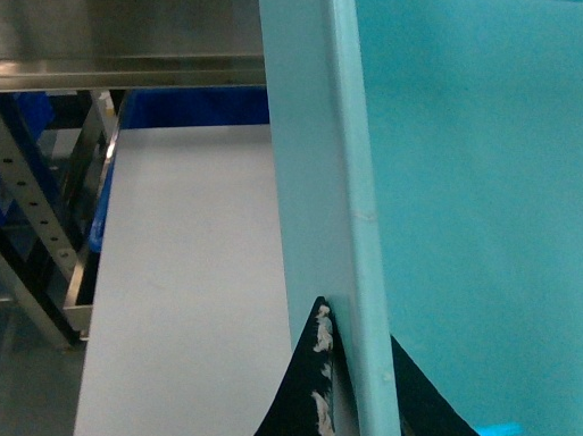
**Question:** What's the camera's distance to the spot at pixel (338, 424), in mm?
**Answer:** 82mm

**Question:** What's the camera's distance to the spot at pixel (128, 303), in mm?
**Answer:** 401mm

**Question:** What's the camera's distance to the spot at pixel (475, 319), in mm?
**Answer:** 174mm

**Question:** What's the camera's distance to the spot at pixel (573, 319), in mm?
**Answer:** 184mm

